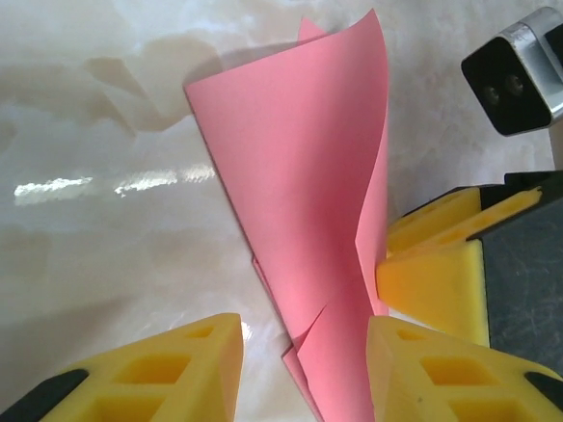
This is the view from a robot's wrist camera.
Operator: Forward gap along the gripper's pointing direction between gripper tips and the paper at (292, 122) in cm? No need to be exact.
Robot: Approximately 7 centimeters.
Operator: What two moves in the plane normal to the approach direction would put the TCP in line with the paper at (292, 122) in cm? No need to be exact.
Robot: 1 centimeter left and 3 centimeters up, roughly.
